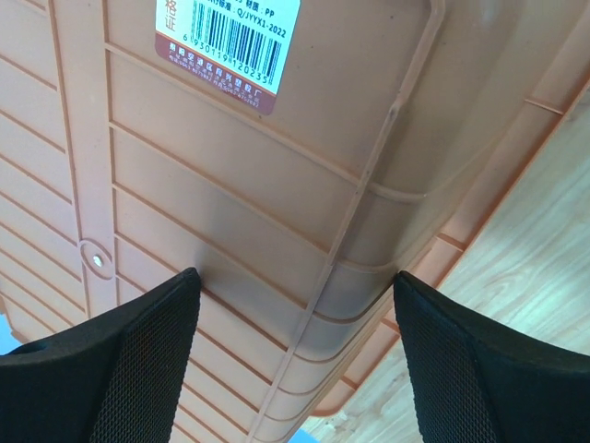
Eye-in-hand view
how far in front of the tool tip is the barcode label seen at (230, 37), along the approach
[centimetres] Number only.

2.0

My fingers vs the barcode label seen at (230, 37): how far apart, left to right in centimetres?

1.7 to the left

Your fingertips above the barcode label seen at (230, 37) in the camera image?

no

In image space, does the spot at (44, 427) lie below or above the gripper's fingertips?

below

